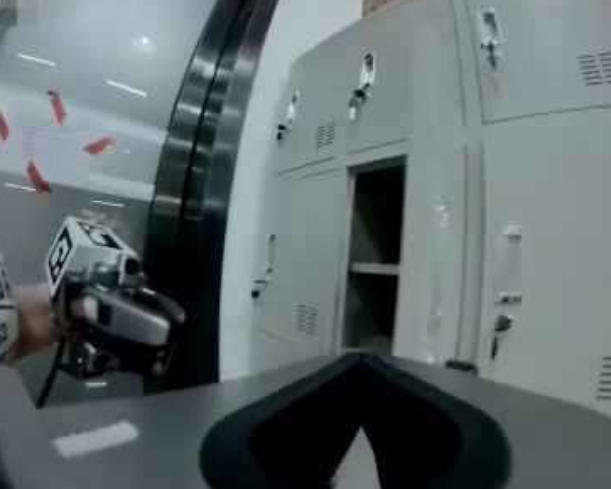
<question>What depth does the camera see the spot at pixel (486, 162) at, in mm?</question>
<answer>308mm</answer>
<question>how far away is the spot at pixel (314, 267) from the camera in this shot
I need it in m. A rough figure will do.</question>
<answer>0.59m</answer>
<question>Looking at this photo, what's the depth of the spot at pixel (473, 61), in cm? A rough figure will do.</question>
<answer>33cm</answer>
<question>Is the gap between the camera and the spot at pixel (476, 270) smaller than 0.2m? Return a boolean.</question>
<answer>false</answer>
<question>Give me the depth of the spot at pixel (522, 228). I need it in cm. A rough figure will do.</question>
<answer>26cm</answer>
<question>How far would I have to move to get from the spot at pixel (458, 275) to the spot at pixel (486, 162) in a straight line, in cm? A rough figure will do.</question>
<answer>18cm</answer>
